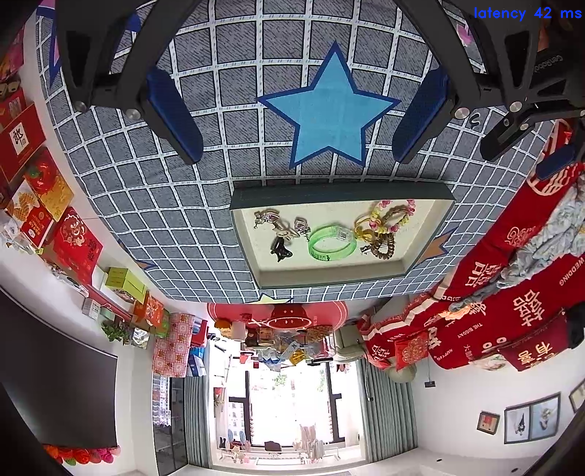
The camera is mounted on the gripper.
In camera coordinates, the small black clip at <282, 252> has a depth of 330 millimetres.
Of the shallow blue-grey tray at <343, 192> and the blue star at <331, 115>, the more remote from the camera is the shallow blue-grey tray.
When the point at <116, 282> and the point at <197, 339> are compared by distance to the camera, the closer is the point at <116, 282>.
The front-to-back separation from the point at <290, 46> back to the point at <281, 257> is 189 millimetres.
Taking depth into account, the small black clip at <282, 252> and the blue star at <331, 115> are 205 millimetres apart.
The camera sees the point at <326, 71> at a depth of 162 millimetres.
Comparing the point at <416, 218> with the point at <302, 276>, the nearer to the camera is the point at <416, 218>.
